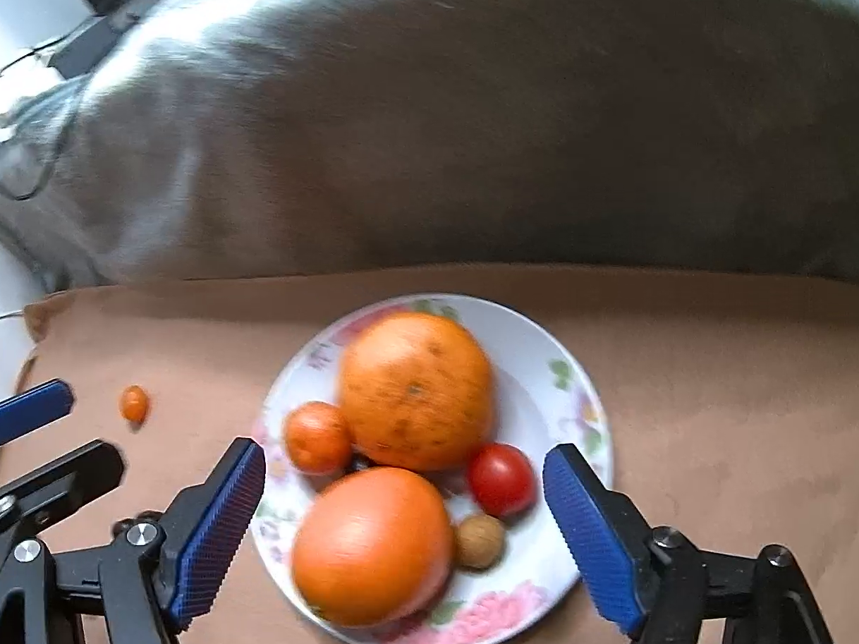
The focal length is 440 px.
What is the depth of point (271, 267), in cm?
26.7
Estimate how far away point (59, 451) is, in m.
0.319
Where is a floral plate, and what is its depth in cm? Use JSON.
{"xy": [568, 396], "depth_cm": 18.4}
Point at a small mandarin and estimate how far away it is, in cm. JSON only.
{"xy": [317, 438], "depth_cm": 19.7}
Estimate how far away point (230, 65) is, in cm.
14.4
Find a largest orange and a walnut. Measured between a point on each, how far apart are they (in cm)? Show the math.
Largest orange: pixel (416, 390), depth ≈ 17.3 cm
Walnut: pixel (479, 542), depth ≈ 16.9 cm
Gap across the image ≈ 7.2 cm
Depth gap = 17.3 - 16.9 = 0.4 cm
Distance = sqrt(gap across the image^2 + depth gap^2) = sqrt(7.2^2 + 0.4^2) = 7.2 cm
